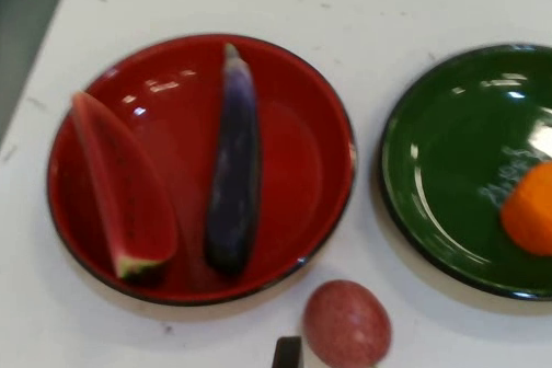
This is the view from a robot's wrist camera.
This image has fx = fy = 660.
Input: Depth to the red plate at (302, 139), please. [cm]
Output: 55.9 cm
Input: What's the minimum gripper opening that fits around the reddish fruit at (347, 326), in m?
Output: 0.066 m
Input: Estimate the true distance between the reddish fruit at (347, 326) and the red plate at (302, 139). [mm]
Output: 190 mm
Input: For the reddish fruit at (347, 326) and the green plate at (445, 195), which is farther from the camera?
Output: the green plate
